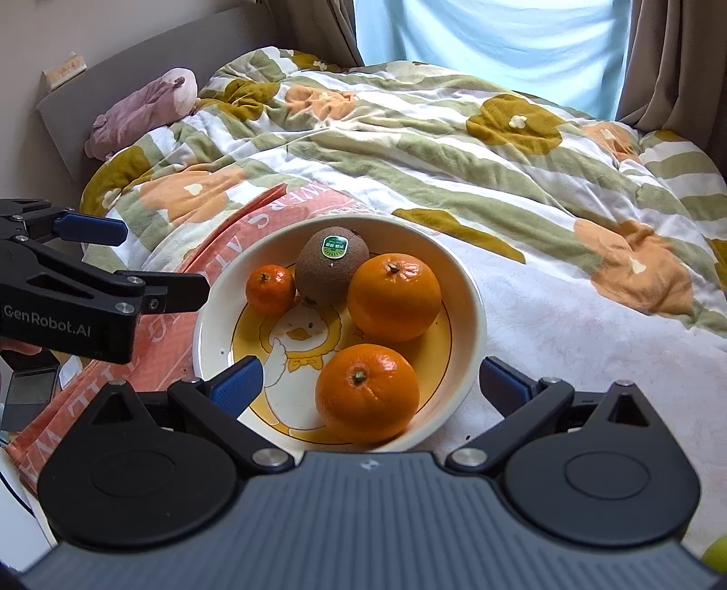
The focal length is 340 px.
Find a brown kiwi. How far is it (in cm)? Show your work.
Location: (330, 266)
Endpoints: (309, 300), (349, 229)
Span in the image = √((349 − 309)² + (300 − 229)²) = 81 px
Actual span ≈ 6.2 cm
Distance from the camera = focal length × actual span / span in the image = 340 × 6.2 / 81 = 26.0 cm
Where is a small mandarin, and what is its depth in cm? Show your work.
Location: (270, 289)
Endpoints: (245, 290), (296, 290)
Span in the image = 296 − 245 = 51 px
Actual span ≈ 3.9 cm
Distance from the camera = focal length × actual span / span in the image = 340 × 3.9 / 51 = 26.0 cm
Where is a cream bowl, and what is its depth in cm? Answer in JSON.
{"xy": [473, 313], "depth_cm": 21.3}
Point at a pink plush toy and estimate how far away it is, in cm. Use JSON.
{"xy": [140, 108], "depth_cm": 76.9}
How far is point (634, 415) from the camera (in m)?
0.062
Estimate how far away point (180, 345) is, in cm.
25.4
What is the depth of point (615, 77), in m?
0.863
